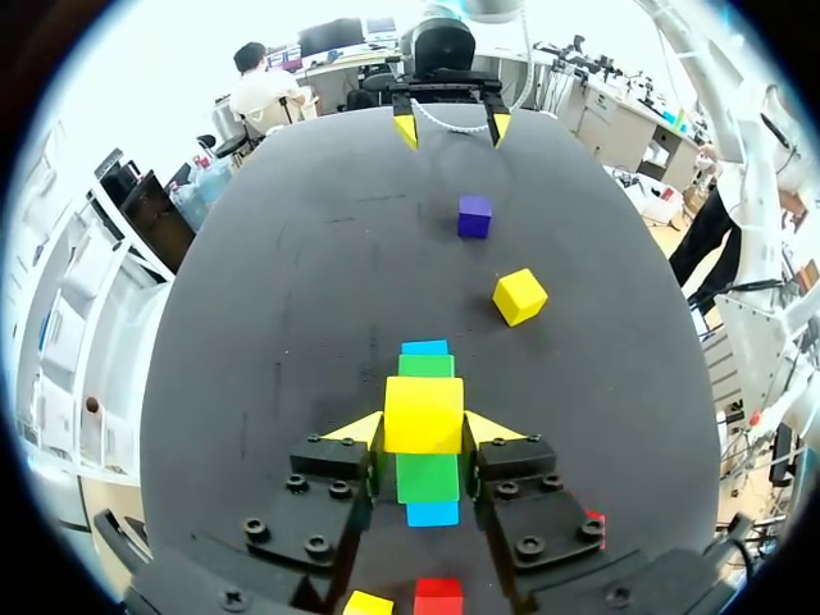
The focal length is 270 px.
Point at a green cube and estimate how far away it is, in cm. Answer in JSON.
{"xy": [423, 365], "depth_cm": 14.2}
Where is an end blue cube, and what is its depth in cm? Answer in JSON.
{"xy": [474, 205], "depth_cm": 24.4}
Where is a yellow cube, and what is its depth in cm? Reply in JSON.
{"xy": [519, 297], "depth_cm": 19.5}
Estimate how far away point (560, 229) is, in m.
0.272
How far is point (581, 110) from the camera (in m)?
1.397
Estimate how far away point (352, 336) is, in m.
0.216
